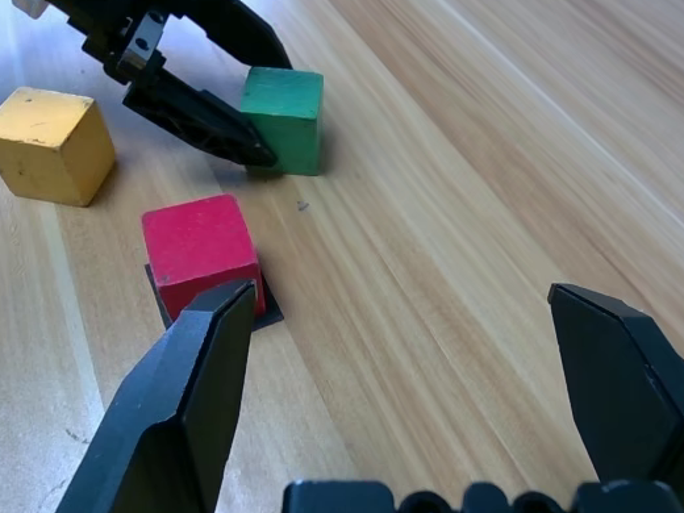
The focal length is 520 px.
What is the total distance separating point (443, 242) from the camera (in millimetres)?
265

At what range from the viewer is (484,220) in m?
0.275

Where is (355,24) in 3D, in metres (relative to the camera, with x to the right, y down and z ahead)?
(0.011, -0.170, 0.384)

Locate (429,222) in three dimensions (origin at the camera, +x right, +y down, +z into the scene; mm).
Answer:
(46, -18, 272)

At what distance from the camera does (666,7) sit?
430 millimetres

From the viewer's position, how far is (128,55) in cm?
22.1

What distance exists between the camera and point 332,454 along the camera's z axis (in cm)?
19.8

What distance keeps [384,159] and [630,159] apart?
0.153 metres

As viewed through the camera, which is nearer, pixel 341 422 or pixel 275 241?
pixel 341 422

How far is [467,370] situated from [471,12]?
304 mm

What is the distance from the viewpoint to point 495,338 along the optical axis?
0.232m

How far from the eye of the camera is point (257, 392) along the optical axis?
0.212 metres

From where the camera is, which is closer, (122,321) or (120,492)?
(120,492)

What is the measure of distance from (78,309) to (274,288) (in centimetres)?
8.7

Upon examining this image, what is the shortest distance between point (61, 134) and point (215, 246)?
3.95 inches

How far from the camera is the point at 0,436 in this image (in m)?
0.197

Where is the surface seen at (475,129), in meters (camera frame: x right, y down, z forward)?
(0.083, -0.079, 0.320)

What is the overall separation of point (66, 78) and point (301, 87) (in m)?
0.162

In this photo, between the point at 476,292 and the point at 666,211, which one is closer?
the point at 476,292

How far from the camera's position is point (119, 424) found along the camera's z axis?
7.8cm

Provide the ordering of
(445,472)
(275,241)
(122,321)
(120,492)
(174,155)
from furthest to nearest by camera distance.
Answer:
(174,155) > (275,241) > (122,321) > (445,472) > (120,492)

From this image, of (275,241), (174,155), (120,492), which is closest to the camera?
(120,492)

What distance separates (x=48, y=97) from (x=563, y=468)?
0.288 metres
